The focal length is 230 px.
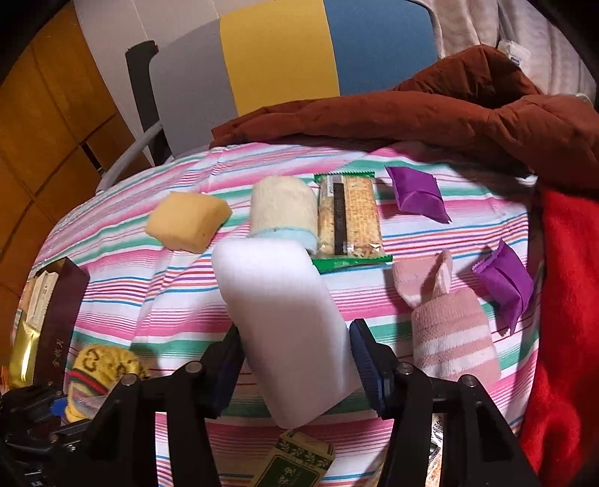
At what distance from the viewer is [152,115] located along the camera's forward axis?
2.476ft

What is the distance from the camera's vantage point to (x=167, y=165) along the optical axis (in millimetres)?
348

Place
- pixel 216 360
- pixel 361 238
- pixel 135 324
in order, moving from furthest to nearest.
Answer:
pixel 135 324
pixel 361 238
pixel 216 360

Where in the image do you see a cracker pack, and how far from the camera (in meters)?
(348,217), 0.176 meters

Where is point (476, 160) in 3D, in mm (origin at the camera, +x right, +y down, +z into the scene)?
(231, -131, 210)

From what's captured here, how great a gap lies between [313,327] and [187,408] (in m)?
0.068

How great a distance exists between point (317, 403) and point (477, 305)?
0.106 meters

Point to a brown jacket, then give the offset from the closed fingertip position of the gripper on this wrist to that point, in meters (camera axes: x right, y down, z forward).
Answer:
[411,120], offset (0.115, -0.181, 0.053)

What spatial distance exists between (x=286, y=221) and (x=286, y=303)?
0.237ft

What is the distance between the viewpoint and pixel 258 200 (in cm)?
17.5

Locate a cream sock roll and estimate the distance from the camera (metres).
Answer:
(280, 210), 0.164 metres

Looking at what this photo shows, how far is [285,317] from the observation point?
103 millimetres

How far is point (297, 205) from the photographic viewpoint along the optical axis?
16.6 cm

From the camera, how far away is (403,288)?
0.467 ft

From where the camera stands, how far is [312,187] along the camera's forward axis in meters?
0.221

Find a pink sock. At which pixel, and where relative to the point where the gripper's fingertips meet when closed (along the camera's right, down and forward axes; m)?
(445, 326), offset (0.078, -0.002, -0.026)

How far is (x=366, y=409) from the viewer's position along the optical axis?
0.377ft

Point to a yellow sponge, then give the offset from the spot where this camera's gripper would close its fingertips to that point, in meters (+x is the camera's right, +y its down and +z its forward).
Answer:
(187, 221), offset (-0.099, -0.072, 0.055)

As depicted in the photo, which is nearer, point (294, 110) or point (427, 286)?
point (427, 286)

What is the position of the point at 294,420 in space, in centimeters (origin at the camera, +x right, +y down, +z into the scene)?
(-0.2, 7.7, 9.4)

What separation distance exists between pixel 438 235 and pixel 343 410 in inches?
6.25

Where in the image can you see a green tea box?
(295, 465)

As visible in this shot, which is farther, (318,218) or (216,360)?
(318,218)
